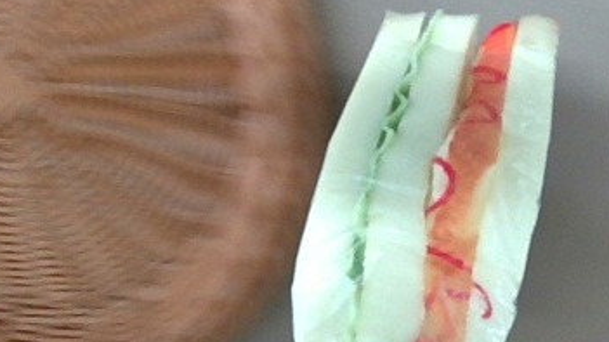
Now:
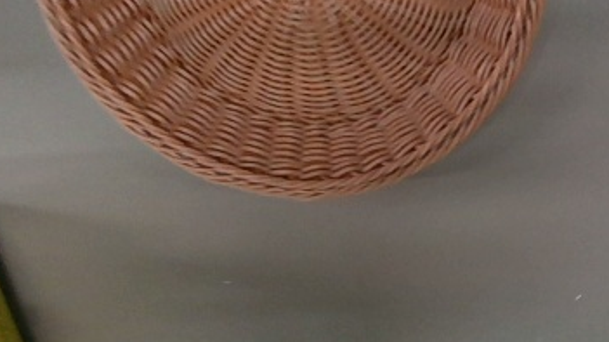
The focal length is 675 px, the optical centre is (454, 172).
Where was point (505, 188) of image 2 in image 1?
out of view
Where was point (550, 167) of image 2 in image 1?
out of view
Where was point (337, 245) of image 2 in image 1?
out of view
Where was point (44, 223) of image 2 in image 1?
out of view
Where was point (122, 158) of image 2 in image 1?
out of view
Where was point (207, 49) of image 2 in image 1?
out of view
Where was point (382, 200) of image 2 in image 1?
out of view
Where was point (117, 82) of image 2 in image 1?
out of view
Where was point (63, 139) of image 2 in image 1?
out of view
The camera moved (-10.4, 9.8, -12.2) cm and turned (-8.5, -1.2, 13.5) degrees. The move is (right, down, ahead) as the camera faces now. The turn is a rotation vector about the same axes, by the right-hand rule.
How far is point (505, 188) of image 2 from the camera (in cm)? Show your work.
Same point in image 1: out of view, so can't triangulate
Depth ≈ 48.9 cm
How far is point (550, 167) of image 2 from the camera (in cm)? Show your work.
Same point in image 1: out of view, so can't triangulate
Depth ≈ 48.2 cm
